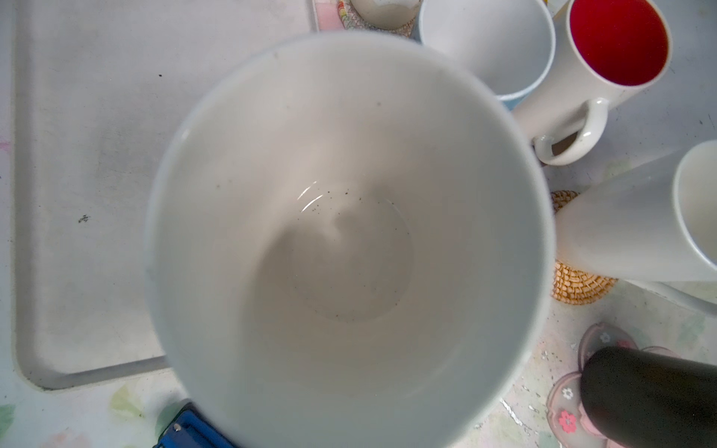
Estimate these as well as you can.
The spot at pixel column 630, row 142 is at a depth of 28 cm.
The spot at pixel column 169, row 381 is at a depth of 21 cm.
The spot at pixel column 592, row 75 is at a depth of 17 cm.
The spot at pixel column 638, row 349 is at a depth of 25 cm.
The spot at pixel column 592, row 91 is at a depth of 18 cm.
